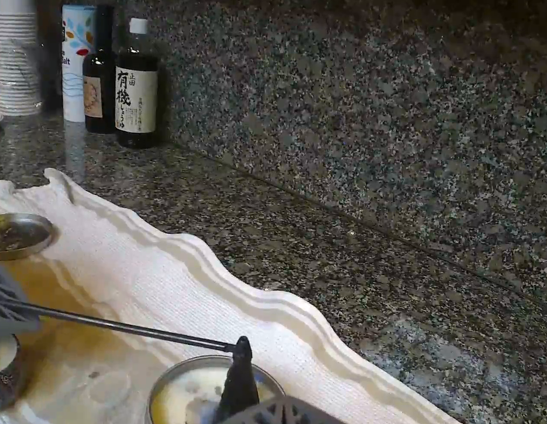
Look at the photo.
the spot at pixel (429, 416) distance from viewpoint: 29.3 cm
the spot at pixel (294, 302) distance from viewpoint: 36.0 cm
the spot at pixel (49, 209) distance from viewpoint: 48.8 cm
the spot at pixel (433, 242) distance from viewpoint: 55.7 cm
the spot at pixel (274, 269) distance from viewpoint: 46.0 cm
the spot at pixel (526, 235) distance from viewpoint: 48.7 cm
